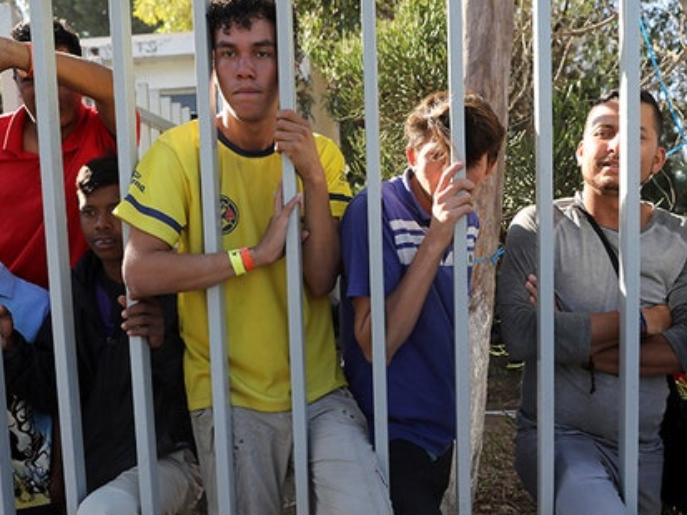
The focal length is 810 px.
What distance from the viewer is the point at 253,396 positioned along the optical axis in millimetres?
2051

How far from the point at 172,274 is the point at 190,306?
0.23m

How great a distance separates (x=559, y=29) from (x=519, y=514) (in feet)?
10.5

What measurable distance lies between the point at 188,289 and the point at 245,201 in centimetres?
30

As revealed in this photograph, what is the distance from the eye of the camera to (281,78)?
185cm

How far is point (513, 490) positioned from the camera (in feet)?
14.6

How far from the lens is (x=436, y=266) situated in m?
1.91

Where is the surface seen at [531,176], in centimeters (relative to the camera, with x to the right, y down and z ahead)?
(124, -53, 536)

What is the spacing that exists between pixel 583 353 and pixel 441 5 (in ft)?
12.2

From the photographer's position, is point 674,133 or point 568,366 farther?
point 674,133

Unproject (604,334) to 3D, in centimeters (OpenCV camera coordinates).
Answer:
(68, 20, 209)

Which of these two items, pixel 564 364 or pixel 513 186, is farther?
pixel 513 186

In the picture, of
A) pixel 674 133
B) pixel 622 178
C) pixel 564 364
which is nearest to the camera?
pixel 622 178

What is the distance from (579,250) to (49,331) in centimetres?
150

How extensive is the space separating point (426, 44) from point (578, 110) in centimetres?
124

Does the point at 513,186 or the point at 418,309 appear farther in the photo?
the point at 513,186

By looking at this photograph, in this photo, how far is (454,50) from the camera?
181cm

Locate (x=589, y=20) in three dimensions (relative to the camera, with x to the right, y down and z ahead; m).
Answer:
(1.59, -1.53, 5.23)

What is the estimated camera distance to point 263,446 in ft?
6.82

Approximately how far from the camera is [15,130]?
2821 mm

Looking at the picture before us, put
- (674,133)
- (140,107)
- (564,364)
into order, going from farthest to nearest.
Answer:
(674,133) > (140,107) > (564,364)

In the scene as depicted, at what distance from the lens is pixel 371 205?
1.85 metres

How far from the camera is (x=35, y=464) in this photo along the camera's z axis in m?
2.30
